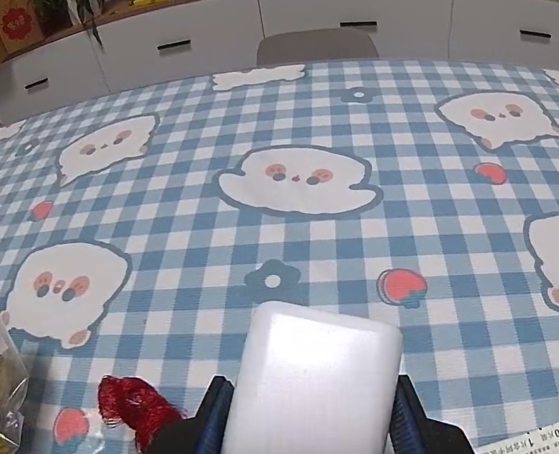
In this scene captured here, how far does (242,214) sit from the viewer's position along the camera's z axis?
269 mm

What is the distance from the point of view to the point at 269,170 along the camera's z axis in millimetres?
295

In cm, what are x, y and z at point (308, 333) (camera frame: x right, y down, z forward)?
(0.7, 2.5, 9.9)

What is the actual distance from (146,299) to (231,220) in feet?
0.235

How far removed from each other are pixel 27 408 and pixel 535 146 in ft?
1.266

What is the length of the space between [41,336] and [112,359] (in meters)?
0.061

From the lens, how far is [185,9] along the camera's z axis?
45.80 inches

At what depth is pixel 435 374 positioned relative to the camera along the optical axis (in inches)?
6.97

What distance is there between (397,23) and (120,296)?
121.1 cm

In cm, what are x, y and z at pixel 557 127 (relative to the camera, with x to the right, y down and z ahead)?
(22.8, -9.2, 29.6)

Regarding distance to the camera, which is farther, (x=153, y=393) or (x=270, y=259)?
(x=270, y=259)

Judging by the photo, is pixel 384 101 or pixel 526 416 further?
pixel 384 101

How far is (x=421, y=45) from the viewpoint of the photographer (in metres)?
1.192

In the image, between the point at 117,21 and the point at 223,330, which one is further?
the point at 117,21

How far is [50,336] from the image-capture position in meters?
0.226

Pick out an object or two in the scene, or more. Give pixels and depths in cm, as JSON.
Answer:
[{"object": "bottle", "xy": [311, 401], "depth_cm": 9.0}]

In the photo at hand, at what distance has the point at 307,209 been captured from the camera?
0.861ft

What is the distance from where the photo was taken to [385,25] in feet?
3.816
